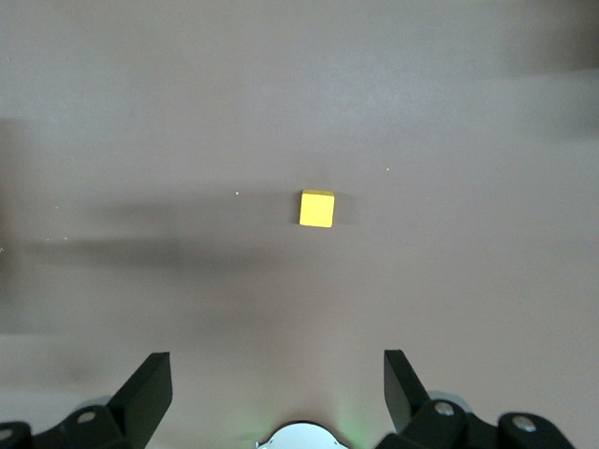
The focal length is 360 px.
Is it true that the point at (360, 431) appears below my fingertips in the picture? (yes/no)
Yes.

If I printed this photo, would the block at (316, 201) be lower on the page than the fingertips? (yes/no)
No.

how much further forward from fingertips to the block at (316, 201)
Looks like 15.5 inches.

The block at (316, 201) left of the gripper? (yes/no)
no

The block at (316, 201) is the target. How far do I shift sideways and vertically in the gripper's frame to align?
Go 1.5 inches to the right and 2.0 inches up.

